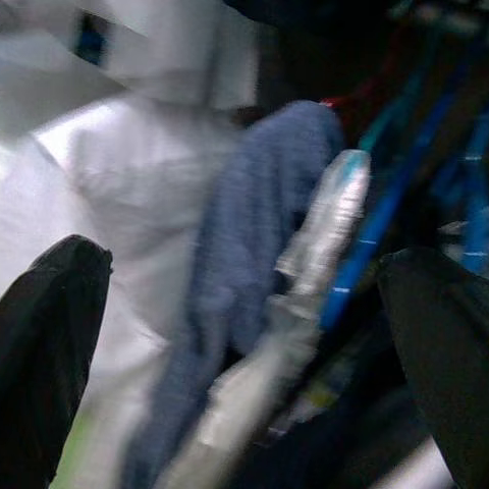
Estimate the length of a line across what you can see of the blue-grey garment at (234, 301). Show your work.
Physical span ≈ 4.8 cm
Endpoints: (190, 282), (265, 315)
Span in pixels = sqrt((265 - 190)^2 + (315 - 282)^2) = 82 px
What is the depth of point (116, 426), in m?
0.299
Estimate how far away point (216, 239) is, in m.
0.214
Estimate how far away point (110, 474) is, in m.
0.313
